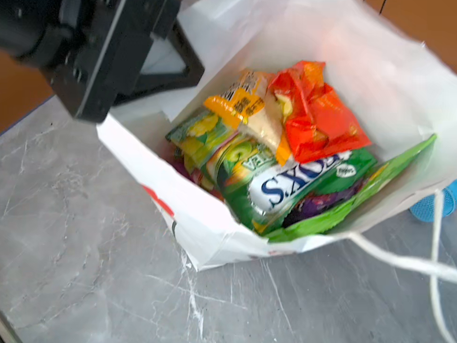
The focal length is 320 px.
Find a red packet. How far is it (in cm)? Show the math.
Pixel: (324, 131)
Edge pixels: (291, 67), (334, 154)
Span in pixels = sqrt((334 - 291)^2 + (154 - 67)^2) = 97 px
Actual span: about 7.2 cm
Distance from the camera = focal length * actual span / span in pixels = 320 * 7.2 / 97 = 23.8 cm
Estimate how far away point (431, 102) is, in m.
0.227
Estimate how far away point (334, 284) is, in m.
0.397
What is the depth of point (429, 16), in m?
0.515
